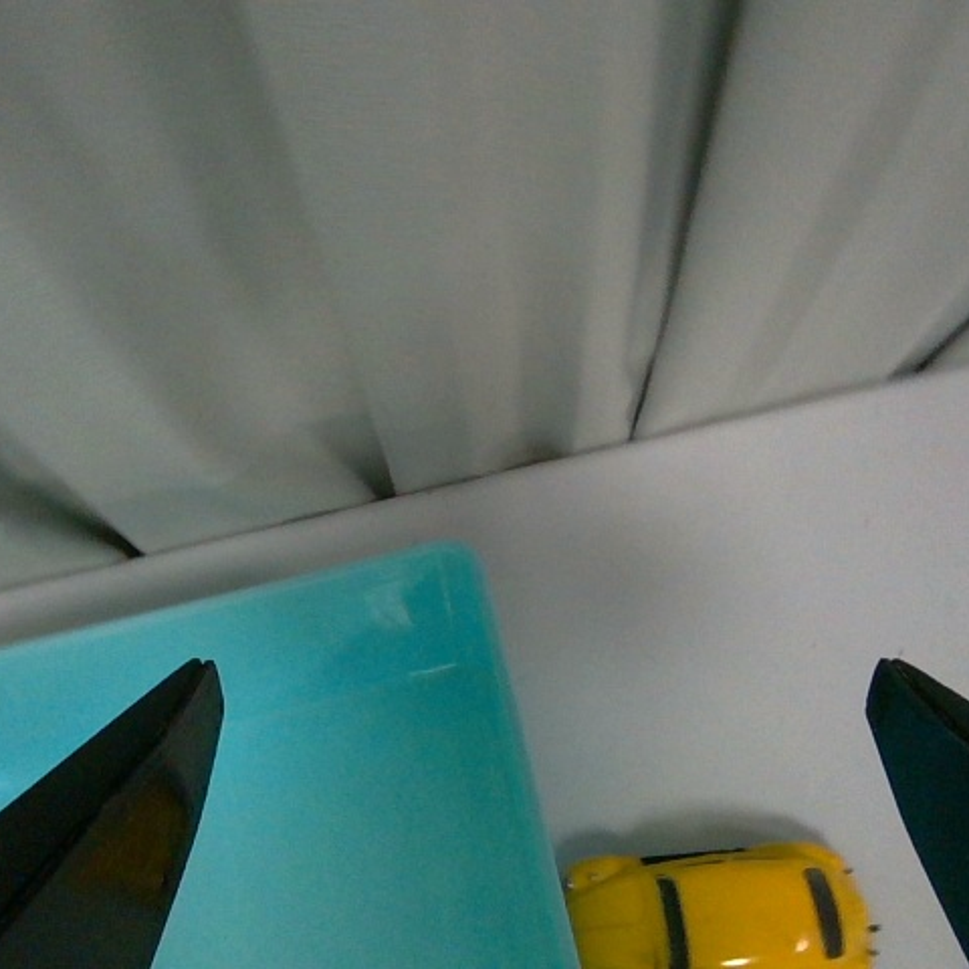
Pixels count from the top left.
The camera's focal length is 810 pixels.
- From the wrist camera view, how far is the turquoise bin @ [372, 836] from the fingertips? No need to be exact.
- Around 0.25 m to the turquoise bin @ [372, 836].
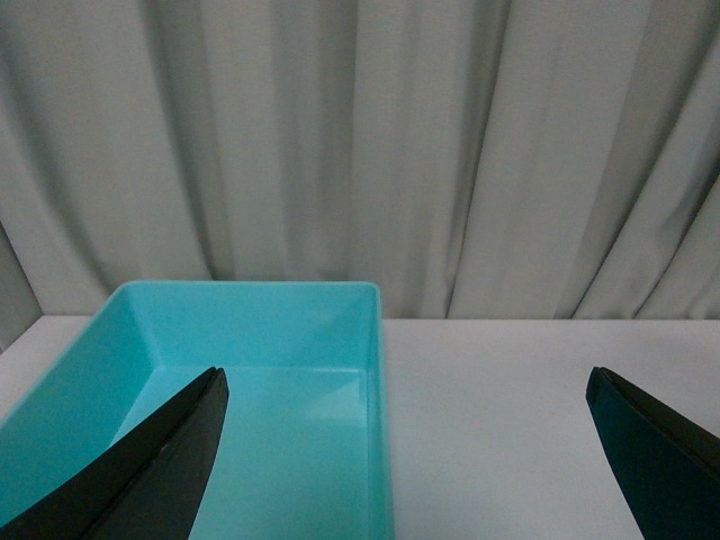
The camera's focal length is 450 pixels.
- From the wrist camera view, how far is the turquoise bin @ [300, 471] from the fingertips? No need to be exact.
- Around 0.30 m to the turquoise bin @ [300, 471].
